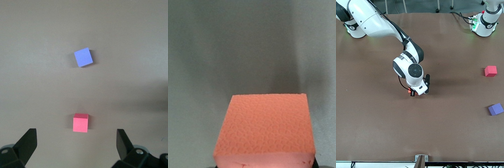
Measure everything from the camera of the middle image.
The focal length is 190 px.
Of the orange block seen at x=267, y=134 and point x=194, y=167, the camera is closer to the orange block seen at x=267, y=134.
The actual distance between point x=216, y=63 and the orange block seen at x=267, y=134 is close to 4 inches.
From point x=208, y=133 to point x=205, y=0 it is 5 inches.
The distance from the camera to point x=240, y=99 comes out to 6 inches.
Out of point x=208, y=133 and point x=268, y=6, closest to the camera is point x=268, y=6.
The photo places point x=216, y=63 at a depth of 7 inches.
From the viewpoint of this photo, point x=189, y=7 is 7 inches away.
In this image, the depth of point x=205, y=0 is roughly 7 inches.
